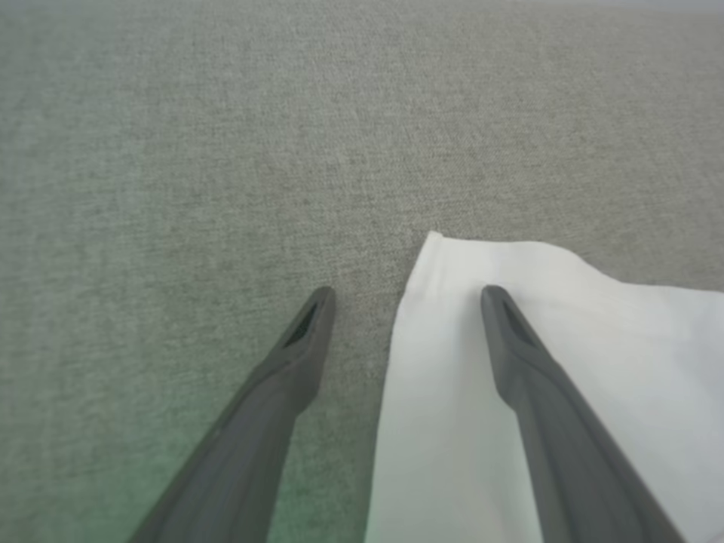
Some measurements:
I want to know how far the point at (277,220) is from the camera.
Looks like 10.6 centimeters.
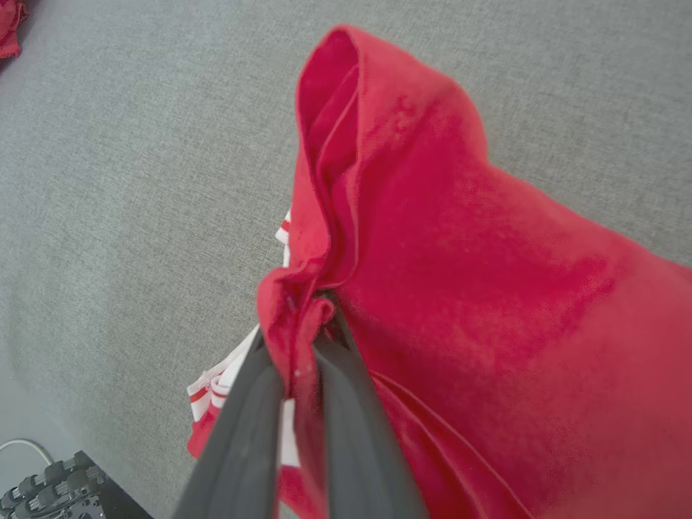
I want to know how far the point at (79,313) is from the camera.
Looks like 20.6 centimeters.
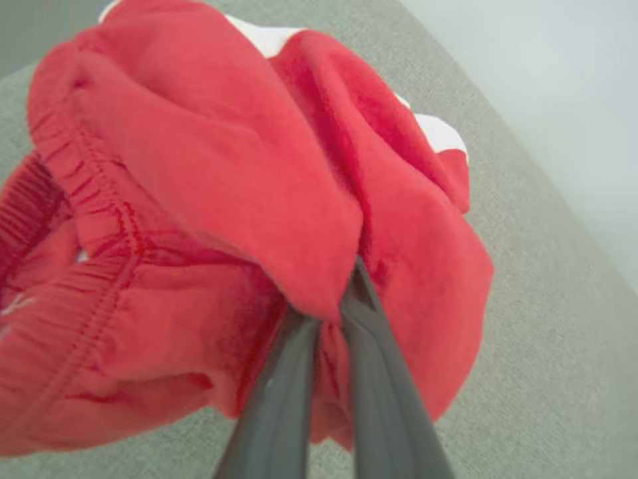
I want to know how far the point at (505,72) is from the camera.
Looks like 36.2 centimeters.
